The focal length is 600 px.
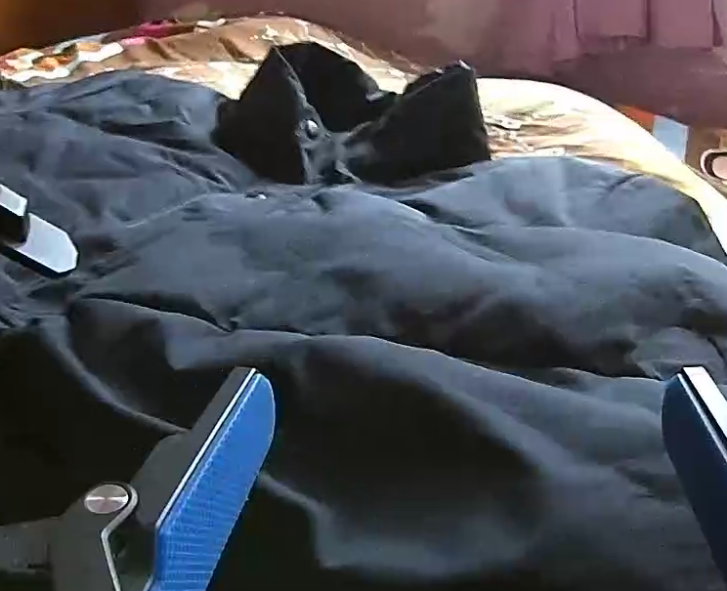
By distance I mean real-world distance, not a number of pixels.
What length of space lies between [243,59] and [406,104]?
23.49 inches

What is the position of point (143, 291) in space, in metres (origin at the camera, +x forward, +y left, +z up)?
(0.240, 0.092, 0.000)

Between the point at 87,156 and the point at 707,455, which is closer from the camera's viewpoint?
the point at 707,455

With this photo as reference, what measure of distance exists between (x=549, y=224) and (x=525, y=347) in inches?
4.90

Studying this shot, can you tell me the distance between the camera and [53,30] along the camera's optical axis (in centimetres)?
122.0

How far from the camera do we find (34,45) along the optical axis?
3.883 ft

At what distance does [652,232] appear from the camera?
32.1 cm

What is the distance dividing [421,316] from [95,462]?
0.439 ft

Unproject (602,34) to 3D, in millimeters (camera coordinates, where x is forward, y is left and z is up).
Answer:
(1061, -471, 519)

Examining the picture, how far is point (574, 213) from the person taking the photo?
1.088ft

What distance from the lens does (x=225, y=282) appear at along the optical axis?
0.246 metres

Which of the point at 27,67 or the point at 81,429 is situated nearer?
the point at 81,429

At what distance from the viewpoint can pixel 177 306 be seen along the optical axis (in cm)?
23.7

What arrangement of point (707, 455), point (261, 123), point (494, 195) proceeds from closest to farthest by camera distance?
point (707, 455) → point (494, 195) → point (261, 123)

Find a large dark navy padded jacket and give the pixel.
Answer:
(420, 279)

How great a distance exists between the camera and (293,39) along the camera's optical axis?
1003 mm

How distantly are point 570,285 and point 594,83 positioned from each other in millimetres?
1056

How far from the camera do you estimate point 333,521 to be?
16.6 cm
